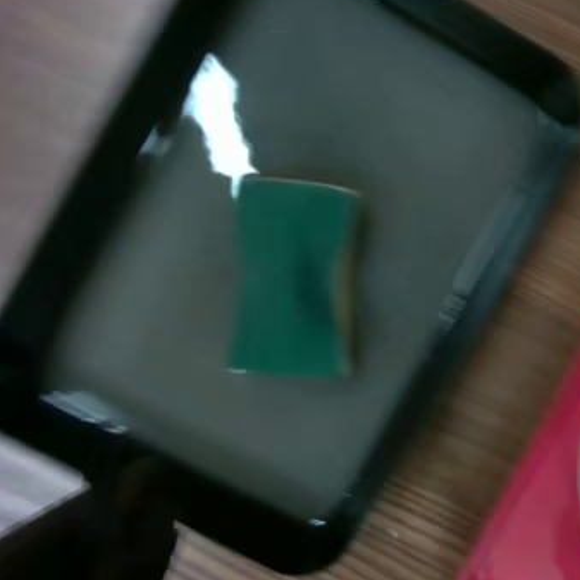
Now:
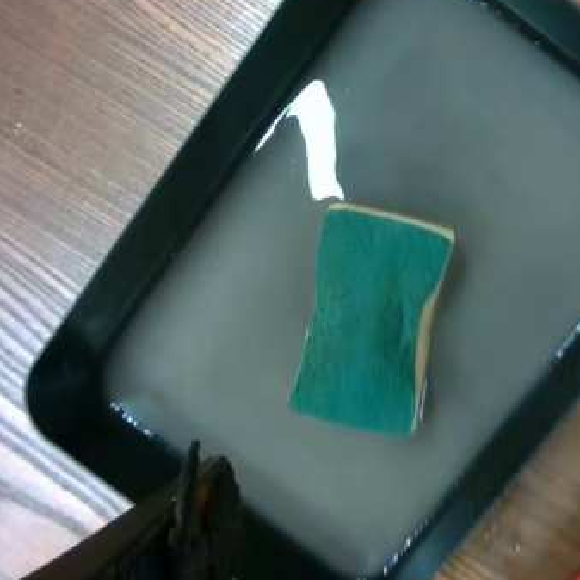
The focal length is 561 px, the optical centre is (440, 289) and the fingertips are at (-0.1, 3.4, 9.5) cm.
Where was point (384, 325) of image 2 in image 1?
[304, 280]
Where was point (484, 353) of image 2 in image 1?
[398, 297]
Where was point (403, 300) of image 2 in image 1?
[318, 254]
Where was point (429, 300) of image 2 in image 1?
[341, 252]
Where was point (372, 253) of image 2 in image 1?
[285, 216]
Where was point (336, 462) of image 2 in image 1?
[278, 416]
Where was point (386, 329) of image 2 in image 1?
[306, 284]
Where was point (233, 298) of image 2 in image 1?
[161, 279]
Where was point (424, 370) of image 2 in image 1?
[348, 318]
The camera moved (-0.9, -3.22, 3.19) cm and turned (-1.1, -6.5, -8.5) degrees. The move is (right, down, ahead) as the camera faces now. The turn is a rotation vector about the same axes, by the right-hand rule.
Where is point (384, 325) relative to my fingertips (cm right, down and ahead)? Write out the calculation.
Match in image 1: (304, 280)
Lens distortion: small
Corrected for the turn = (304, 280) rotated by (1.1, 6.5, 8.5) degrees = (373, 255)
Disparity in y = 255 - 325 = -70 px
Pixels from centre = 255 - 289 = -34 px
Depth = (focal length * move down - pixels from centre * move ahead) / disparity = (561 * (-3.22) - (-34) * 3.19) / (-70) = (-1806.42 - (-108.46)) / (-70) = -1697.96 / (-70) = 24.3 cm
Right of the camera = (x - centre x) * depth / focal length = (384 - 440) * 24.3 / 561 = -2.4 cm
Down from the camera = (y - centre y) * depth / focal length = (325 - 289) * 24.3 / 561 = 1.6 cm
Offset = (right, down, depth) - fingertips = (-2.4, 1.6, 24.3) - (-0.1, 3.4, 9.5) = (-2.3, -1.8, 14.8) cm
Between the fingers? no
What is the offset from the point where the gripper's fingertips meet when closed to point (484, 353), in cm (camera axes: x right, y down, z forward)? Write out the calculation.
Match in image 1: (398, 297)
Lens distortion: small
Corrected for the turn = (398, 297) rotated by (1.1, 6.5, 8.5) degrees = (462, 285)
Disparity in y = 285 - 353 = -68 px
Pixels from centre = 285 - 289 = -4 px
Depth = (focal length * move down - pixels from centre * move ahead) / disparity = (561 * (-3.22) - (-4) * 3.19) / (-68) = (-1806.42 - (-12.76)) / (-68) = -1793.66 / (-68) = 26.4 cm
Right of the camera = (x - centre x) * depth / focal length = (484 - 440) * 26.4 / 561 = 2.1 cm
Down from the camera = (y - centre y) * depth / focal length = (353 - 289) * 26.4 / 561 = 3.0 cm
Offset = (right, down, depth) - fingertips = (2.1, 3.0, 26.4) - (-0.1, 3.4, 9.5) = (2.2, -0.4, 16.9) cm
Between the fingers? no
